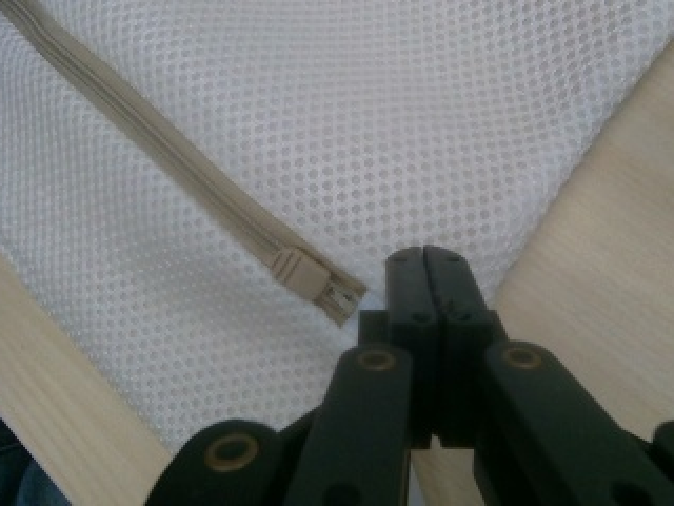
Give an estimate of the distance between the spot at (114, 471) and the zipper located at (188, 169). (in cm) About 9.7 cm.
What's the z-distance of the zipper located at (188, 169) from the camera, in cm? About 15.0 cm.
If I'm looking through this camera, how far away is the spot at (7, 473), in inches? About 9.6 in.
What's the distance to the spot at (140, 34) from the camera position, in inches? About 6.4 in.
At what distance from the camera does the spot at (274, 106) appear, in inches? About 5.9 in.
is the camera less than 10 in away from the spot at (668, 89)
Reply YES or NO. YES.
